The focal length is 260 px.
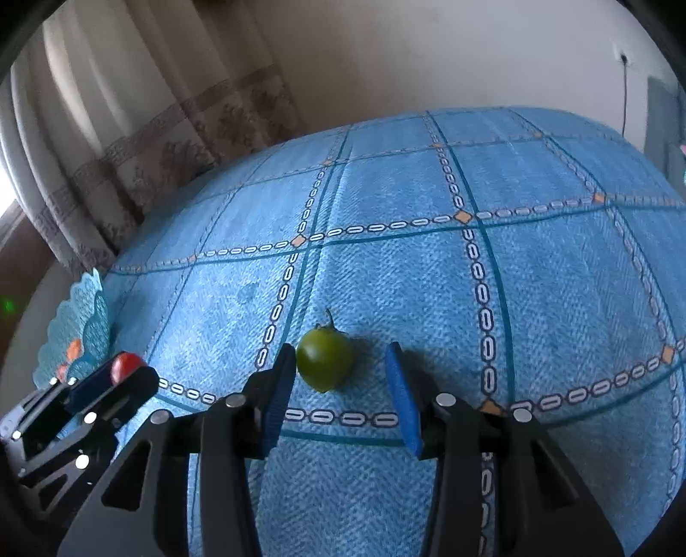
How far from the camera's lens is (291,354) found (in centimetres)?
11.1

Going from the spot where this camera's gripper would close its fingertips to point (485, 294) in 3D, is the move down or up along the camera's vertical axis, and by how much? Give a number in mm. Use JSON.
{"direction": "up", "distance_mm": 30}

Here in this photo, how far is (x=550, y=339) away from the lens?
9.9cm

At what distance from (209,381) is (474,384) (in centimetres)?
15.4

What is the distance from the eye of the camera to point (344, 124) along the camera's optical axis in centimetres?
91.3

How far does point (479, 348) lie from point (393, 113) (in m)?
1.002

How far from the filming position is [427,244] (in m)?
0.163

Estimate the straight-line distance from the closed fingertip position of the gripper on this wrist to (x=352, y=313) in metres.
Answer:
0.029

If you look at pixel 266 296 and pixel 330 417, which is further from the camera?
pixel 266 296

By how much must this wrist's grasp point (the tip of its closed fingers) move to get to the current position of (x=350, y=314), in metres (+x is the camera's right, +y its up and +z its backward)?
(0.004, 0.018, -0.021)

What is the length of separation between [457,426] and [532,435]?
25 millimetres

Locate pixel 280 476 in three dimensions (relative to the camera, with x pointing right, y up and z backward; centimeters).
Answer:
(-3.0, -9.5, -10.1)

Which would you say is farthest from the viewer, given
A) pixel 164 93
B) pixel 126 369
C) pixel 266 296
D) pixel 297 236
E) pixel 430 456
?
pixel 164 93

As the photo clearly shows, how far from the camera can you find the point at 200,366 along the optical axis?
15.7cm

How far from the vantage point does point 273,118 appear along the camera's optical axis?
85.5 centimetres

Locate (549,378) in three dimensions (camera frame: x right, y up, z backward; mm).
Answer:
(97, -45, -89)

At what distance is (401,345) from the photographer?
12.9 cm

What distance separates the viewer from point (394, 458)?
95 mm

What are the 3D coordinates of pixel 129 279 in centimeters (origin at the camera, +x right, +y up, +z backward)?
(-28.8, 0.5, -27.5)

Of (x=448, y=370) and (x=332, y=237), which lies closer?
(x=448, y=370)

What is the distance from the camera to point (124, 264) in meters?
0.300

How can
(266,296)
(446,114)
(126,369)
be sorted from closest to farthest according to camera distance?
1. (126,369)
2. (266,296)
3. (446,114)

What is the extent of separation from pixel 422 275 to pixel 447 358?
2.09 inches

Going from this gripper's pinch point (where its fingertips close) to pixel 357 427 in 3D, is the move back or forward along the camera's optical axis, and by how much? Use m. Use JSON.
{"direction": "back", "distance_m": 0.020}

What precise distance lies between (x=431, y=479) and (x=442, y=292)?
0.316 feet

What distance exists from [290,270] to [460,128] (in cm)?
26.6

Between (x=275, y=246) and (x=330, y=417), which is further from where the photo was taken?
(x=275, y=246)
